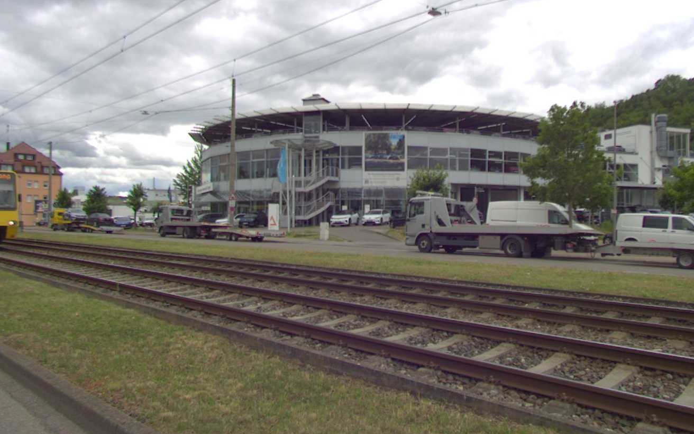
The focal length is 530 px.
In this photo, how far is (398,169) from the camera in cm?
5472

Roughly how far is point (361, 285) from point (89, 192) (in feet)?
229

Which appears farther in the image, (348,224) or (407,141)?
(407,141)

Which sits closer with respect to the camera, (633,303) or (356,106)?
(633,303)

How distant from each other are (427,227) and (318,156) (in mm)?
33768

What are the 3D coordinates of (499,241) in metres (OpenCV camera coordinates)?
(6.10, 0.93, 20.79)

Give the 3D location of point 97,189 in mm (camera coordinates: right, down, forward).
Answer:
(-33549, -3612, 72916)

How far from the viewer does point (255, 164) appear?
63.9 meters

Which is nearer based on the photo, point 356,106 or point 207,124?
point 356,106

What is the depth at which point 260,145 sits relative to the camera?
59.8m

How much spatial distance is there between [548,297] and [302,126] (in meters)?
50.3

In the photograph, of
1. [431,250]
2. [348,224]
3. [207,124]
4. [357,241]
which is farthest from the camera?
[207,124]

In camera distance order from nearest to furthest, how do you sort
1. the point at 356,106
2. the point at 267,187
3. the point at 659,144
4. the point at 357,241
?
1. the point at 357,241
2. the point at 356,106
3. the point at 267,187
4. the point at 659,144

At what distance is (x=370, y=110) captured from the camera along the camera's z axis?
185 ft

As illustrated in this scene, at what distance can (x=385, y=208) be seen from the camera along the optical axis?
54864 millimetres

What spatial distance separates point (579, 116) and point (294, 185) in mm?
31282

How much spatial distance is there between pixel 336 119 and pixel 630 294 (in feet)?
177

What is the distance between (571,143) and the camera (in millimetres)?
24835

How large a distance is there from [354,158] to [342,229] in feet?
31.1

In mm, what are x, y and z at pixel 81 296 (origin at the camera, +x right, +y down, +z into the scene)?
(-4820, 1390, 9917)

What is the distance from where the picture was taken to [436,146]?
55.2 meters

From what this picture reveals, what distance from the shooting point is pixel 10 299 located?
30.2 feet

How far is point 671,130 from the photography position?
7110 centimetres
